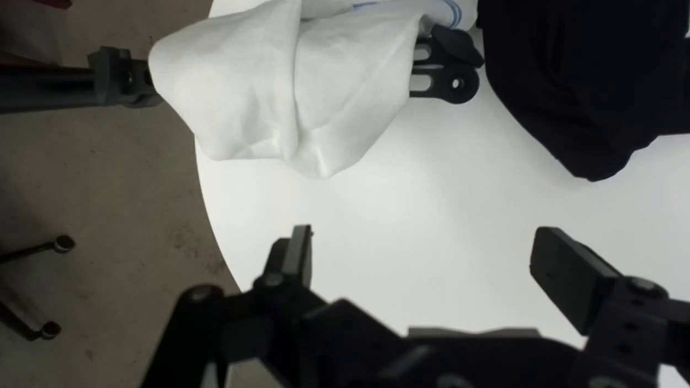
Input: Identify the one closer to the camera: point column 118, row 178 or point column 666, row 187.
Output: Point column 666, row 187
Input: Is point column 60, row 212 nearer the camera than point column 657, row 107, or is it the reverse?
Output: Point column 657, row 107
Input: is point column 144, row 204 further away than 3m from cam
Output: No
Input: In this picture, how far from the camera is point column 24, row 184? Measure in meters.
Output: ~1.45m
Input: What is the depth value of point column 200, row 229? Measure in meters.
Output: ~1.41m
